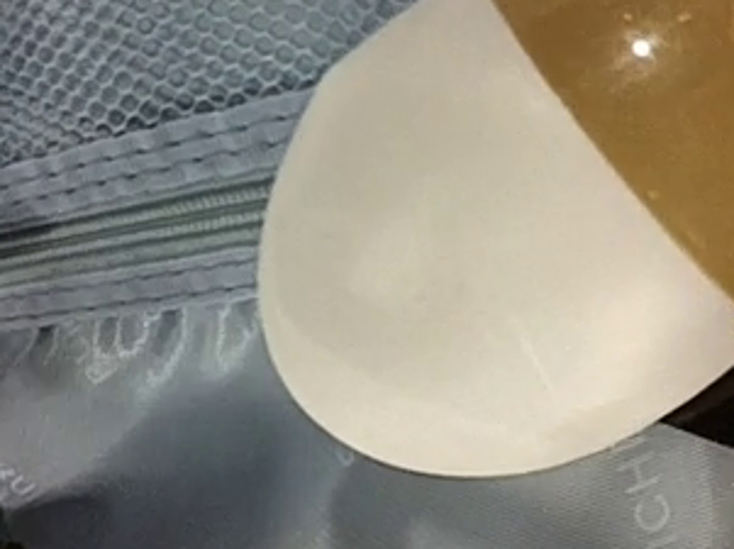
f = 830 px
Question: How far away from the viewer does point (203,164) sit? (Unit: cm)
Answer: About 14.3 cm.

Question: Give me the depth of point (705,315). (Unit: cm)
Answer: About 8.6 cm.

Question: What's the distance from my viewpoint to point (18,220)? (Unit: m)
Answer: About 0.162 m.

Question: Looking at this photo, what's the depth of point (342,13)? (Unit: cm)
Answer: About 12.2 cm.

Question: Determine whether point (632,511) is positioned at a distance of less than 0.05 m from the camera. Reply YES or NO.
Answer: NO.

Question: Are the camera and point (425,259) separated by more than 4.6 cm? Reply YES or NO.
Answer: YES.

